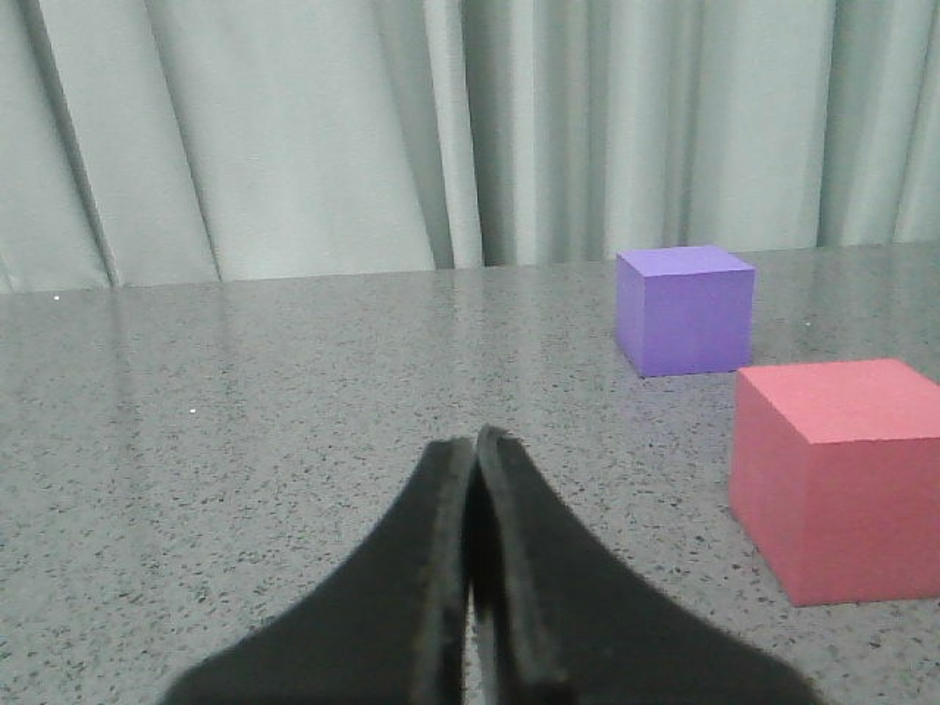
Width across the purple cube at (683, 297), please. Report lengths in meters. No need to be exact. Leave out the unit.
0.08

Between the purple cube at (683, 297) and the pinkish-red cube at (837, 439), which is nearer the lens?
pinkish-red cube

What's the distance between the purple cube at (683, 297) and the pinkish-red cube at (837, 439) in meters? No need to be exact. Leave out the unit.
0.18

